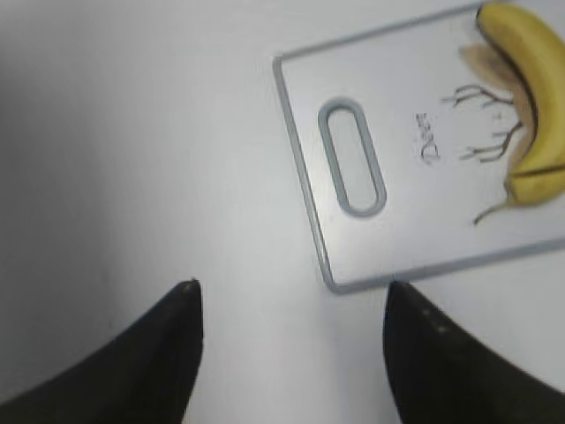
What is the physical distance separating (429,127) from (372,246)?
0.357ft

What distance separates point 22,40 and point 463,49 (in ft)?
1.358

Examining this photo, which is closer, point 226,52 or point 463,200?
point 463,200

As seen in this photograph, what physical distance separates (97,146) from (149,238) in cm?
10.1

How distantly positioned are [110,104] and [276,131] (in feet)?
0.521

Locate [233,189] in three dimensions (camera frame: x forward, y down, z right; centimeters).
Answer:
(37.7, -0.8, -4.6)

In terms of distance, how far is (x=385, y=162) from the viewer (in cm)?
35.9

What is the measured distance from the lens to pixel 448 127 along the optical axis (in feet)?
1.168

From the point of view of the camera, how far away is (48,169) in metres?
0.401

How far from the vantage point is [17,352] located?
1.230 feet

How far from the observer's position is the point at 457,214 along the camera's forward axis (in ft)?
1.127

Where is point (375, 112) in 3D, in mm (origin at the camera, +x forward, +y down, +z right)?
(368, -73, 76)

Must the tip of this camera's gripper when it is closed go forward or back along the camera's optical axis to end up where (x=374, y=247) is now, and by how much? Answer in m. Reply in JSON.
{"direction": "forward", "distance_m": 0.228}

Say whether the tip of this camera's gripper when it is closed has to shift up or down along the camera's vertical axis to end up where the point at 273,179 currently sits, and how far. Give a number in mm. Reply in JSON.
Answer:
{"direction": "up", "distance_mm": 49}

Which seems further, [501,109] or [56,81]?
[56,81]

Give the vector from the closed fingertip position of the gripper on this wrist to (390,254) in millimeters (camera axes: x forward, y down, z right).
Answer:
(226, 12, 81)

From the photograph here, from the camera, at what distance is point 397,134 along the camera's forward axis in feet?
1.186

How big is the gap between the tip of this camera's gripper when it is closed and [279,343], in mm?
245

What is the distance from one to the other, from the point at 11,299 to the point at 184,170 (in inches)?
7.46

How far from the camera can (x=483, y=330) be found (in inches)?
13.10

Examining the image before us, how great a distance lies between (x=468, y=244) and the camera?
339mm

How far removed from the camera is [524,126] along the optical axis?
34.6 centimetres

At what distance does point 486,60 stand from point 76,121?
36.6 centimetres

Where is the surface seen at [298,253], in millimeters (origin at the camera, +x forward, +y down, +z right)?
(361, 46, 11)
